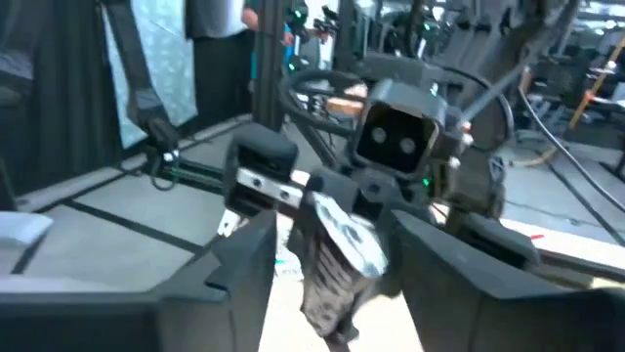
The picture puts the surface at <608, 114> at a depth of 3.3 m.
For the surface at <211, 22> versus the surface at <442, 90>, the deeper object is the surface at <211, 22>.
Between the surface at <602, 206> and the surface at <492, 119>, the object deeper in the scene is the surface at <602, 206>.
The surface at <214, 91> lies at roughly 3.3 m from the camera.
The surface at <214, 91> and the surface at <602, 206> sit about 3.7 m from each other.
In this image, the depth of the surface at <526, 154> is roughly 3.6 m.
